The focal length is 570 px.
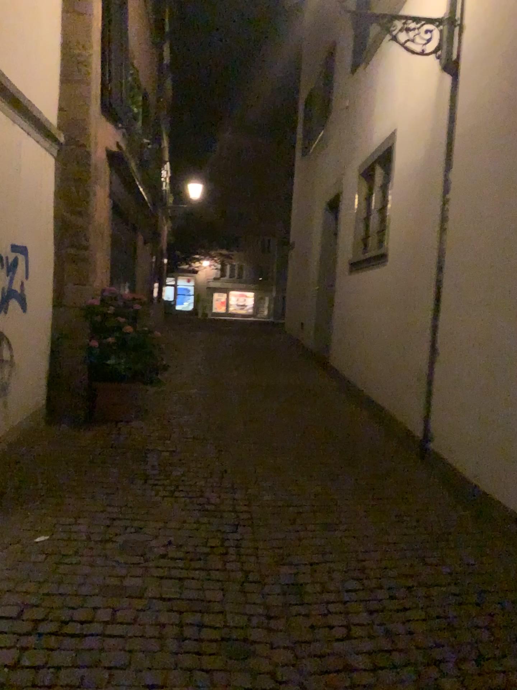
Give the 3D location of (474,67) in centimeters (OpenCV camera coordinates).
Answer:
(152, -190, 404)

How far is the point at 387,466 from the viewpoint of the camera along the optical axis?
478cm

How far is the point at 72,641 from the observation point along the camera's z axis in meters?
2.40

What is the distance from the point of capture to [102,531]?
3.39 meters

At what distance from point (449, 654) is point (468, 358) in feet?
7.20

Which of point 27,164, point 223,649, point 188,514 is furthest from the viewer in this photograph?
point 27,164

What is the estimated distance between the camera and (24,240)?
4691 mm

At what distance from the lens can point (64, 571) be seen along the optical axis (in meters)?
2.92

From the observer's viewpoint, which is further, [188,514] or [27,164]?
[27,164]

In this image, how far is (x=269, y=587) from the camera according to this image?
2.94 metres

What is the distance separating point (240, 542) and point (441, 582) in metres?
1.15

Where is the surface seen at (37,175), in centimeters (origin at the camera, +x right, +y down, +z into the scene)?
(-176, -130, 461)

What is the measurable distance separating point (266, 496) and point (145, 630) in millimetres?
1713

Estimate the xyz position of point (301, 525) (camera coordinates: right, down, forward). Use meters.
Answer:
(0.28, 1.20, 3.67)

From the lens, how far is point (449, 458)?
439 centimetres

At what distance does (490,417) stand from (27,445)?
3.56 metres

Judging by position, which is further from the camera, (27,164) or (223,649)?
(27,164)

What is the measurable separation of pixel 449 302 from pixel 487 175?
0.94 m

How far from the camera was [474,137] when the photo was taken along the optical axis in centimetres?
406

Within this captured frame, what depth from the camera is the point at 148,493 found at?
4.03m

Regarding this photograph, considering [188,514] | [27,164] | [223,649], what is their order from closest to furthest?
[223,649], [188,514], [27,164]

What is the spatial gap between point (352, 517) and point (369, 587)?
0.85m
